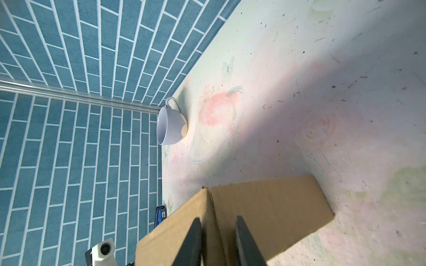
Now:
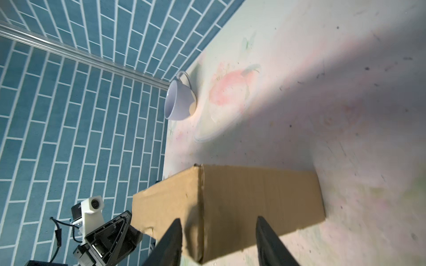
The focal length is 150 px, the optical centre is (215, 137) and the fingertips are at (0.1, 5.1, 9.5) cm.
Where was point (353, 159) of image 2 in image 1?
[336, 167]
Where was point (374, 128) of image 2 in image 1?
[348, 138]
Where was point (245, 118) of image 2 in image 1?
[236, 136]
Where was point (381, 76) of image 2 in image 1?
[346, 92]
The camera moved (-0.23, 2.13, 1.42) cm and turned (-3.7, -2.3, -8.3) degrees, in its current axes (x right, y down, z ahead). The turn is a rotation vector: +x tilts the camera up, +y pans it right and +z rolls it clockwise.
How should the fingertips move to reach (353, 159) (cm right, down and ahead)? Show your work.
In image 1: (336, 167)
Lens distortion: small
Without the rotation = (336, 167) rotated by (3.7, 2.3, 8.3) degrees = (339, 176)
Parallax in y = 176 - 159 = 17 px
Pixels from centre = 176 - 137 = 39 px
Depth = (focal length * move down - pixels from centre * move ahead) / parallax = (150 * 2.13 - 39 * 1.42) / 17 = (319.5 - 55.38) / 17 = 264.12 / 17 = 15.5 cm
Right of the camera: about 14.4 cm
Down from the camera: about 2.1 cm
From the fingertips = (right, down, depth) - fingertips = (14.4, 2.1, 15.5) - (0.1, 5.1, 9.5) = (14.3, -3.0, 6.0) cm
Between the fingers? no
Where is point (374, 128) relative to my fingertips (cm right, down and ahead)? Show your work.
In image 1: (348, 138)
Lens distortion: small
Without the rotation = (348, 138) rotated by (3.7, 2.3, 8.3) degrees = (358, 149)
Parallax in y = 149 - 128 = 21 px
Pixels from centre = 149 - 137 = 12 px
Depth = (focal length * move down - pixels from centre * move ahead) / parallax = (150 * 2.13 - 12 * 1.42) / 21 = (319.5 - 17.04) / 21 = 302.46 / 21 = 14.4 cm
Right of the camera = (x - centre x) * depth / focal length = (374 - 215) * 14.4 / 150 = 15.3 cm
Down from the camera = (y - centre y) * depth / focal length = (128 - 137) * 14.4 / 150 = -0.9 cm
From the fingertips = (right, down, depth) - fingertips = (15.3, -0.9, 14.4) - (0.1, 5.1, 9.5) = (15.2, -6.0, 4.9) cm
Between the fingers? no
